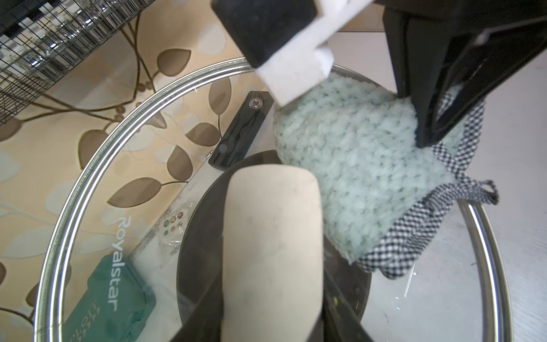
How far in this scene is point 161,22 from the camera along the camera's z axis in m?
0.401

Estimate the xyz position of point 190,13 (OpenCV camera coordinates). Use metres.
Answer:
(-0.187, -0.331, 0.431)

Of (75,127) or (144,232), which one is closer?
(75,127)

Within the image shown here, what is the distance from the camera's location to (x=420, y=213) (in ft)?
0.337

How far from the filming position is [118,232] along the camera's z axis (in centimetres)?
49.7

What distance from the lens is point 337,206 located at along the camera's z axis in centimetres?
10.7

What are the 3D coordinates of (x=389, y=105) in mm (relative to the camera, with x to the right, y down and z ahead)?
(72, -37, 118)

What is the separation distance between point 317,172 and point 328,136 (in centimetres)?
2.1

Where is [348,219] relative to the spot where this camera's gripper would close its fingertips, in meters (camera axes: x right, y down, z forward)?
(0.041, -0.026, 0.009)

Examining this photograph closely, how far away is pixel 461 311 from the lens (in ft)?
0.780

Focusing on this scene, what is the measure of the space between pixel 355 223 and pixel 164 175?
0.545 metres

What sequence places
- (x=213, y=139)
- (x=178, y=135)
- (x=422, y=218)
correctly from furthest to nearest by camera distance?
(x=213, y=139) > (x=178, y=135) > (x=422, y=218)

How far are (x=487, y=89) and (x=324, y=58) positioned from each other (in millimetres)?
96

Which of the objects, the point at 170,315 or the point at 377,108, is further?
the point at 170,315

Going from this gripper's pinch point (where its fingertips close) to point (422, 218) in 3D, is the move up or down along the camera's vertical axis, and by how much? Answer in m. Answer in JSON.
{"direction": "up", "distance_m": 0.026}

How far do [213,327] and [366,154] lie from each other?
0.107 metres

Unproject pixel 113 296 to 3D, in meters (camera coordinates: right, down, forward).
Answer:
(-0.334, 0.247, 0.398)

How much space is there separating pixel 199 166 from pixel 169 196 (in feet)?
0.389

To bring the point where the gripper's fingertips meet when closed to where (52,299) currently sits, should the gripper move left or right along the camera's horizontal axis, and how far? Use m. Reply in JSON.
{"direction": "left", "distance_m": 0.159}

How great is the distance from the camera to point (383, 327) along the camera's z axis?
0.260 meters

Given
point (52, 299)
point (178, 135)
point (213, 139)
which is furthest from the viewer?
point (213, 139)

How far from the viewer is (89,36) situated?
0.232 m

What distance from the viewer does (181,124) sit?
0.508 m

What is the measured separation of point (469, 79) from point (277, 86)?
11.3 centimetres

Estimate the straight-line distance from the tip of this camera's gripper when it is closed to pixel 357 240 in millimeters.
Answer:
47

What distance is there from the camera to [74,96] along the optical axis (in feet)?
1.156

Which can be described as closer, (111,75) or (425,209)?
(425,209)
